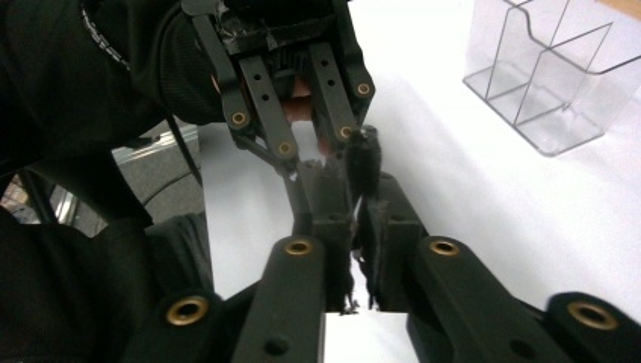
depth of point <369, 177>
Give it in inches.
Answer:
4 inches
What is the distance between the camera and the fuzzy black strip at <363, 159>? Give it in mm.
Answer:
93 millimeters
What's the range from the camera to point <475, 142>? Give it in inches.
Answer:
12 inches
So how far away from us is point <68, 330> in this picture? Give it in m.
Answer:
0.24 meters
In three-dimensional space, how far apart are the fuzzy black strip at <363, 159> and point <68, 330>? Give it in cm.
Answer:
27 centimeters
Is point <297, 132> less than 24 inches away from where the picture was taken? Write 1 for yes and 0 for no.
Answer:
1
